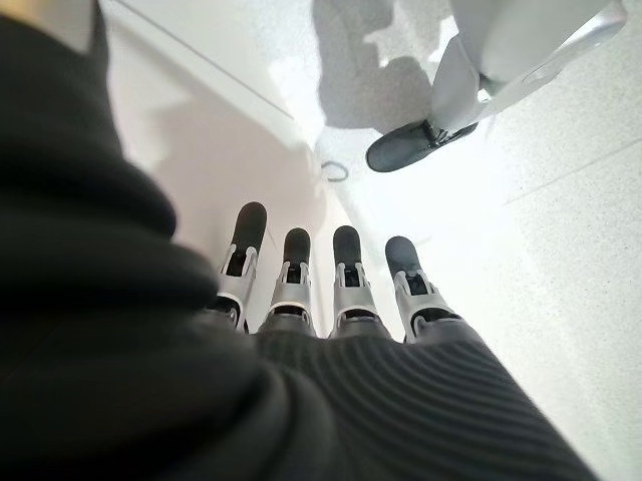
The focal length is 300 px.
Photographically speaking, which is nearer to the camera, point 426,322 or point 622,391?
point 426,322

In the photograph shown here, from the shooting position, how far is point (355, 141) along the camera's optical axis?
20.52 inches

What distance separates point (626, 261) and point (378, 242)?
0.389 m

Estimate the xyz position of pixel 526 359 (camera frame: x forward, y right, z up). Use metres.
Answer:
(0.529, 0.412, -0.207)

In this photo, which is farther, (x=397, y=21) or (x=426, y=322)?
(x=397, y=21)

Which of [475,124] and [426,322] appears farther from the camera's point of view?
[475,124]

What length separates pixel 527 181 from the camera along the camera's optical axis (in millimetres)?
477

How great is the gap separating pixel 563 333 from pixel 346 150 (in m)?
0.490

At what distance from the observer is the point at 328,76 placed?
20.13 inches

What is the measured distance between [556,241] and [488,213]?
11.4 centimetres

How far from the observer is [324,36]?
502mm

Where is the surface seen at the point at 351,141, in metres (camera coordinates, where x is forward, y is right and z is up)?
(0.522, 0.099, 0.178)

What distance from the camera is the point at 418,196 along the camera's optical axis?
1.696ft

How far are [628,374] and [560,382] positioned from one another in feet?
0.369

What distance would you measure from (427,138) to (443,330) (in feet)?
1.495

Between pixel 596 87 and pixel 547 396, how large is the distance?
1.708 feet

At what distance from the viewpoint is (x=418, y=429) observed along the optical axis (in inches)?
2.00

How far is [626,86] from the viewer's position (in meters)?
0.419

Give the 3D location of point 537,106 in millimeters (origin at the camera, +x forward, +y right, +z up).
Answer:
(453, 371, 210)

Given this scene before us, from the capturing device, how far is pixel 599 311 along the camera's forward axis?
0.490 metres

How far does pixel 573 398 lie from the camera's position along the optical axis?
20.66 inches
